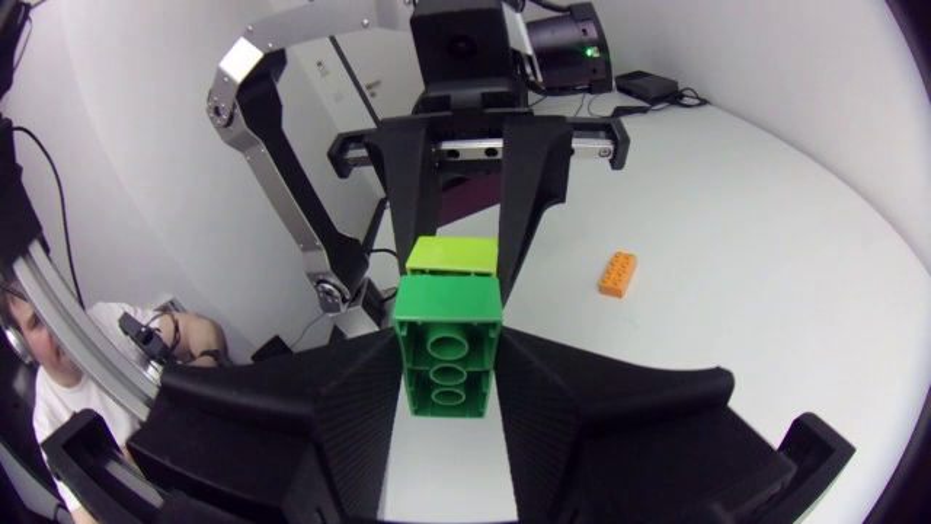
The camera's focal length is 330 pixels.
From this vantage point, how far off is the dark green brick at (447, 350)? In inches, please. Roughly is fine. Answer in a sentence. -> The camera sees the dark green brick at (447, 350) at a depth of 4 inches.
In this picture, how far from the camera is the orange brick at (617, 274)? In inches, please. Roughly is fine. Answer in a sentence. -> Measured from the camera, the orange brick at (617, 274) is 16 inches away.
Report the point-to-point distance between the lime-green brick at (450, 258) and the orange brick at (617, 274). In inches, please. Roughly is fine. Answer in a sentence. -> In the real scene, the lime-green brick at (450, 258) and the orange brick at (617, 274) are separated by 14 inches, point to point.
